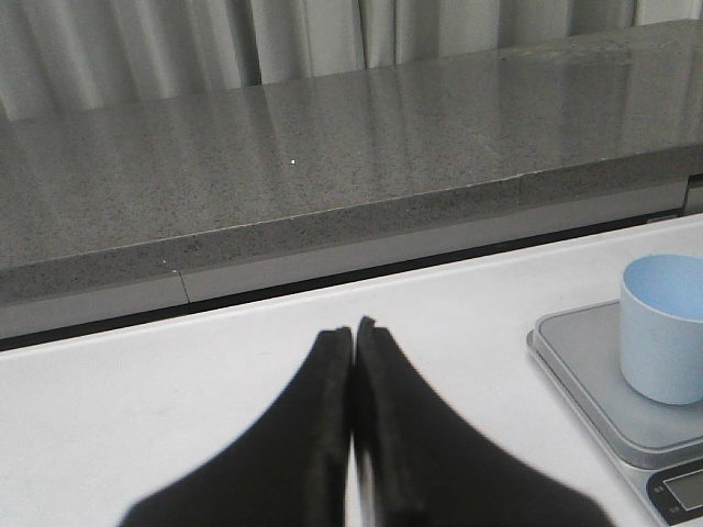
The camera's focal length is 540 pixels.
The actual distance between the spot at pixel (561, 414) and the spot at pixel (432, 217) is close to 23.6cm.
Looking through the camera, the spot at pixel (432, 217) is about 57.5cm away.
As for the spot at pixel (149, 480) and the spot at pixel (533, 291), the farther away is the spot at pixel (533, 291).
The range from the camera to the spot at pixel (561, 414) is 41.6cm.
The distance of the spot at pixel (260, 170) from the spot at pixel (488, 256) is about 29.2cm.
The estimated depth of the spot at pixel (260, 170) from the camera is 66.5cm.
